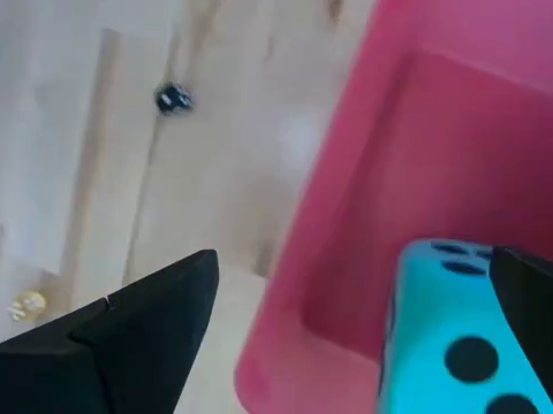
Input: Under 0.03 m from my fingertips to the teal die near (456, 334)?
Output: No.
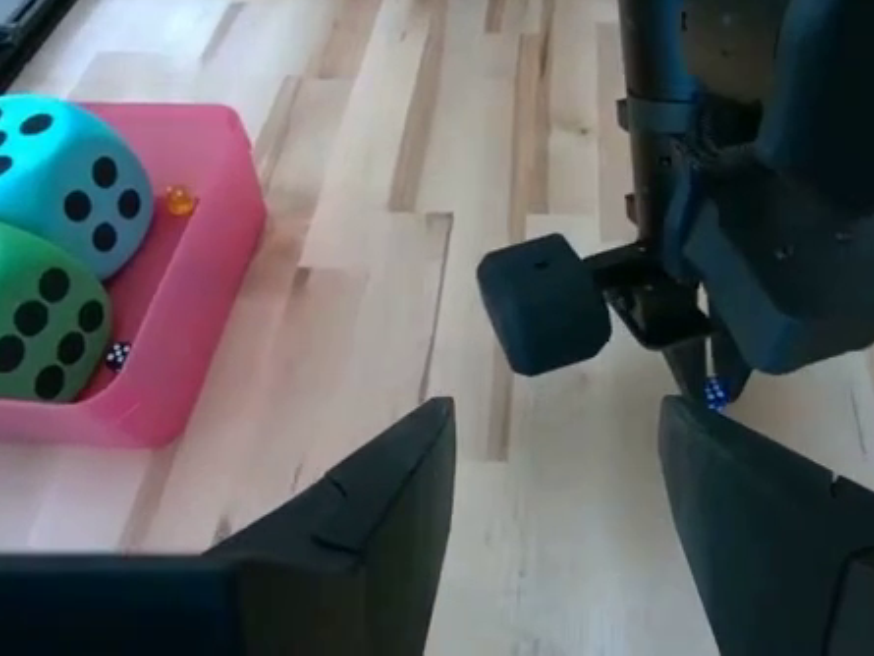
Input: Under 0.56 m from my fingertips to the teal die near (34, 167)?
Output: Yes.
